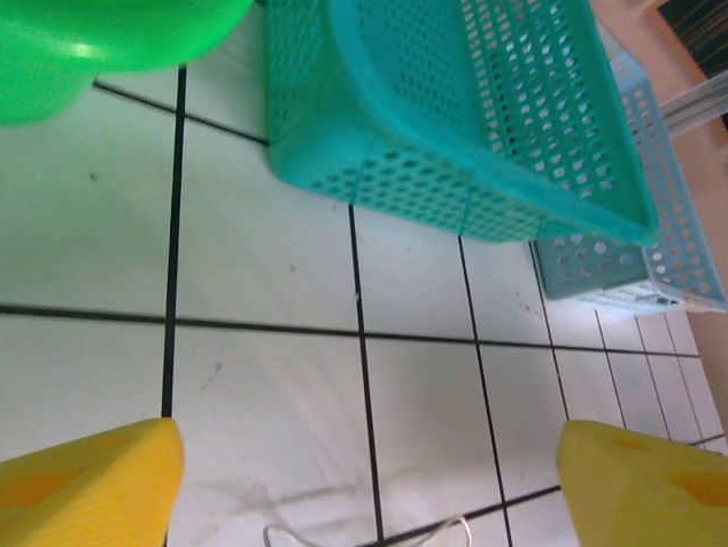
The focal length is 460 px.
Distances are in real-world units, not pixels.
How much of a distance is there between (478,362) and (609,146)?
0.17m

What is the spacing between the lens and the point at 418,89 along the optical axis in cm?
34.8

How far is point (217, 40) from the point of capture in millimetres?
122

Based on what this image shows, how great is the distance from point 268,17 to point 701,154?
2.414ft

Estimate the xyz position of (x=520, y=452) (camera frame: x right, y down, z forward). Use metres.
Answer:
(0.104, 0.119, 0.300)

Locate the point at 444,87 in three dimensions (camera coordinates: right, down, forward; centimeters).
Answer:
(6.7, -15.3, 37.4)

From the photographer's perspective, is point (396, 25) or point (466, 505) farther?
point (396, 25)

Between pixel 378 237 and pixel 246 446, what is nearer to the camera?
pixel 246 446

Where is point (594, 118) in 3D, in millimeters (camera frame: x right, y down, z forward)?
(165, -111, 324)

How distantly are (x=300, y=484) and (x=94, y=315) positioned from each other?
108mm

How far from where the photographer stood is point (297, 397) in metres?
0.21

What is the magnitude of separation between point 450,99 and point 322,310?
236 mm

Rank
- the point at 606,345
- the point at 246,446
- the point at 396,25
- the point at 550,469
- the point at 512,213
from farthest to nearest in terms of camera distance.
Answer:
1. the point at 606,345
2. the point at 396,25
3. the point at 550,469
4. the point at 512,213
5. the point at 246,446

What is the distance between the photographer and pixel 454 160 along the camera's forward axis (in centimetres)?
15.8

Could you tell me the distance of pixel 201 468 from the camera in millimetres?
172

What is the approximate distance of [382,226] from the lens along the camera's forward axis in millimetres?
279

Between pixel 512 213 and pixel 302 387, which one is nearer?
pixel 302 387

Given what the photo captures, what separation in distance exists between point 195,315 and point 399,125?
0.372 ft

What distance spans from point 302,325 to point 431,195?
92 millimetres

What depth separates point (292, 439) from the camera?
0.20m

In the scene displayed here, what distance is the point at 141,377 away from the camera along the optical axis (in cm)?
16.8

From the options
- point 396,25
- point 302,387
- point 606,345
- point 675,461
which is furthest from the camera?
point 606,345

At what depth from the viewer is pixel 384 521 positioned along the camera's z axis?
0.22 m
